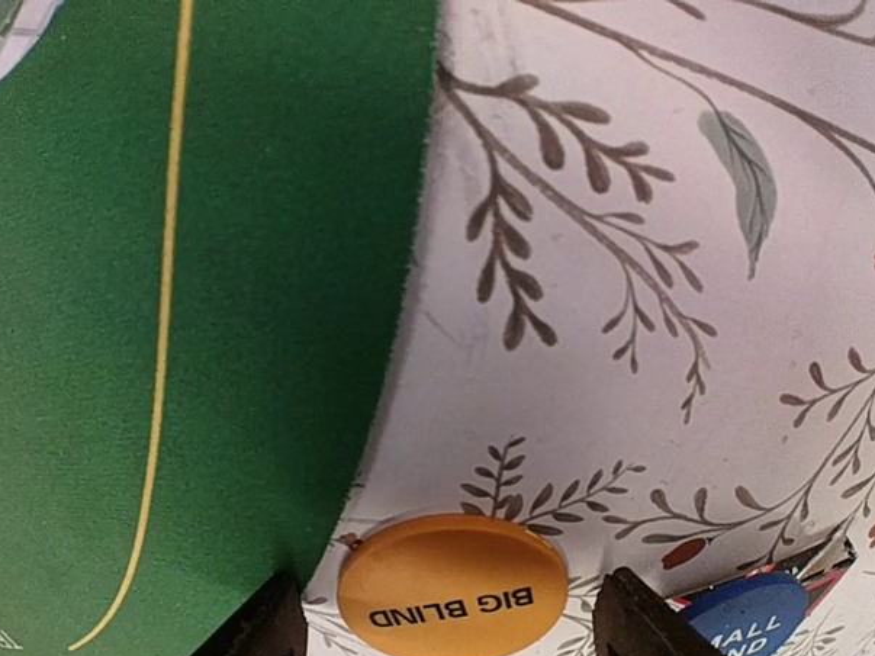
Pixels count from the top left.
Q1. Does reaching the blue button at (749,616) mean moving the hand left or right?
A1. right

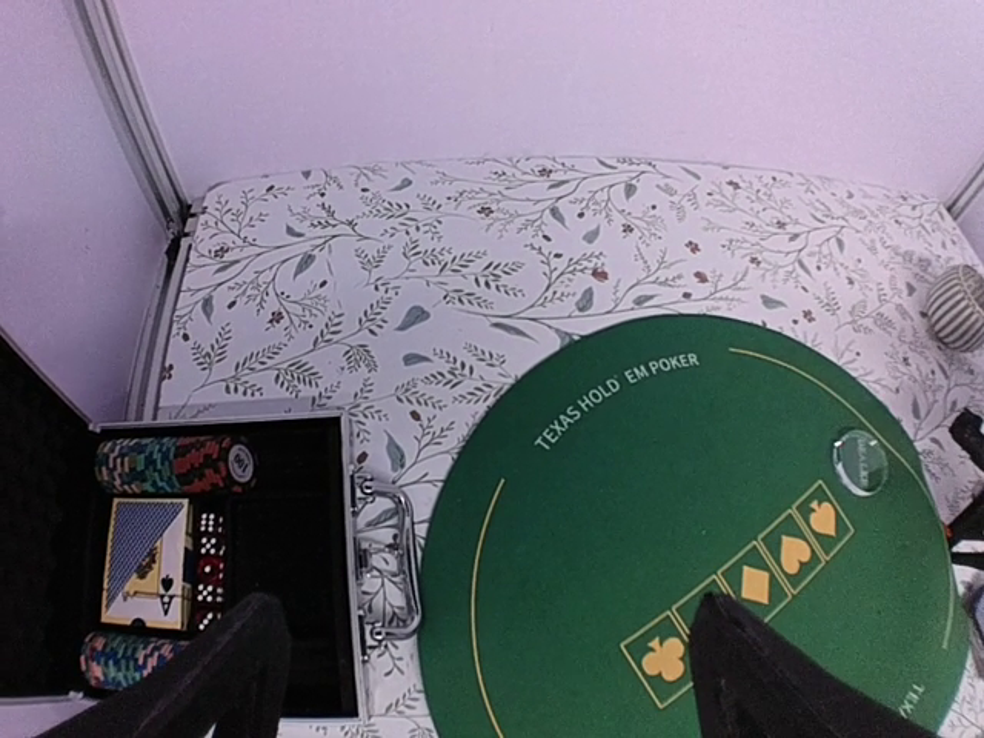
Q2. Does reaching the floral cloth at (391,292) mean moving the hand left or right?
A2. left

